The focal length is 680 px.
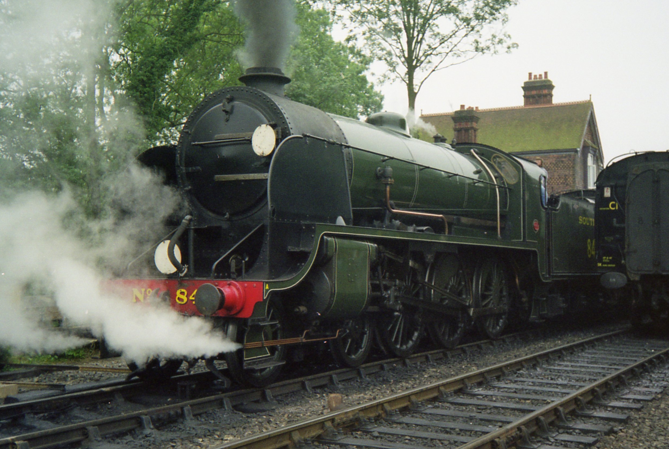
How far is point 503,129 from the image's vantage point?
3137cm

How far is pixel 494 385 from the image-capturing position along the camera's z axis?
22.2ft

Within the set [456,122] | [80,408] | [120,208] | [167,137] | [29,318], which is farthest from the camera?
[456,122]

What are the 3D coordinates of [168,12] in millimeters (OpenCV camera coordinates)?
(-3347, -4280, 13556)

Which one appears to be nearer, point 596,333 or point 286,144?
point 286,144

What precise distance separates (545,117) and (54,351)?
27.0 meters

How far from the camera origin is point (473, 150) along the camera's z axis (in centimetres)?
1088

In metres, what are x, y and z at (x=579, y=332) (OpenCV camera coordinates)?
(4.45, 1.95, 12.28)

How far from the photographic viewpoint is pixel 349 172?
697 centimetres

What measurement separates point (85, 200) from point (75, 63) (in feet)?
6.54

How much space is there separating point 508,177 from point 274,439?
291 inches

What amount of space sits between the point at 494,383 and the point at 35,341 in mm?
5816

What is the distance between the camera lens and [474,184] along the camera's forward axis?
968cm

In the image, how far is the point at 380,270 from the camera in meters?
7.22

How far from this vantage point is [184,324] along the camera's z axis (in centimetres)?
571

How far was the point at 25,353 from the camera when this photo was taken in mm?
8913

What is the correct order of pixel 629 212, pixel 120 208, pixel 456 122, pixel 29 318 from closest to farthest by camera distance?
pixel 120 208 → pixel 29 318 → pixel 629 212 → pixel 456 122

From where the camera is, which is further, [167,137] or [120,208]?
[167,137]

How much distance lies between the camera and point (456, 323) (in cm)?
951

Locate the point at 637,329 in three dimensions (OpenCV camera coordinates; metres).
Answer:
(5.65, 1.96, 12.61)

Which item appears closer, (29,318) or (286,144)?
(286,144)

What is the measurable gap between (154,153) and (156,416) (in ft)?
8.96

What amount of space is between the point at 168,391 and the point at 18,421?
1364mm
